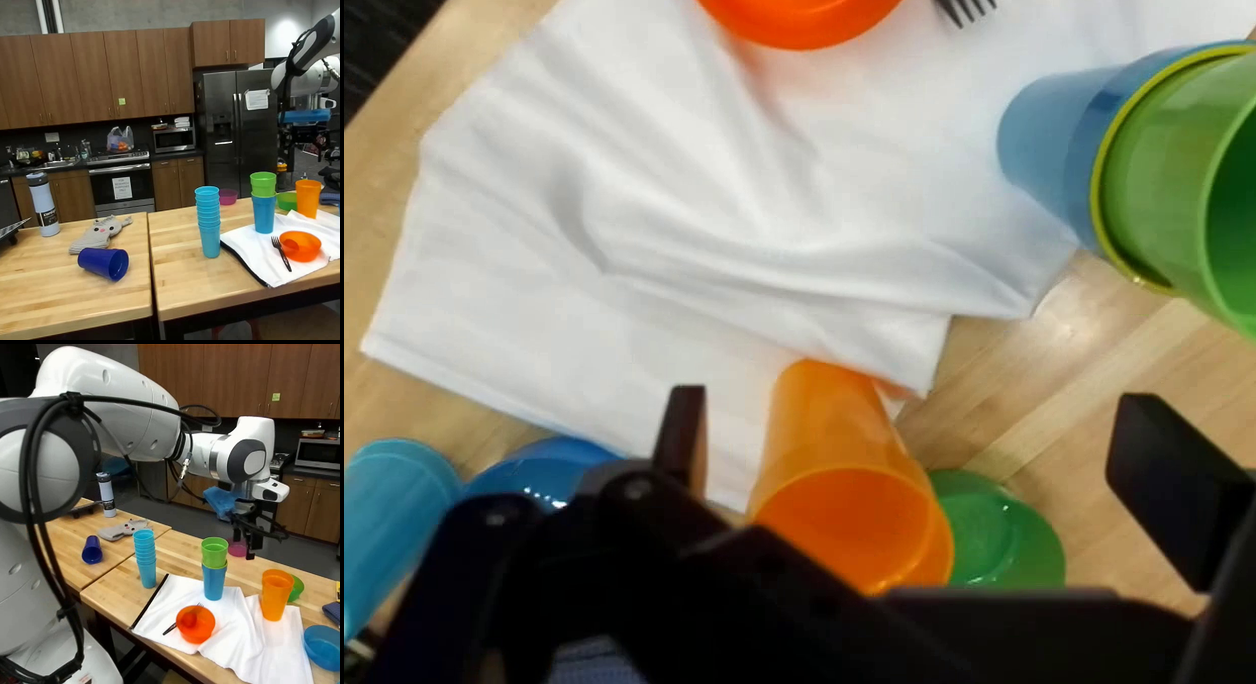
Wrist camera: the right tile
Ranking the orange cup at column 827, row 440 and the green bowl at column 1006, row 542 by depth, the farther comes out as the green bowl.
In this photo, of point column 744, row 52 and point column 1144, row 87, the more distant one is point column 744, row 52.
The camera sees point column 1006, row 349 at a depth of 439 millimeters.
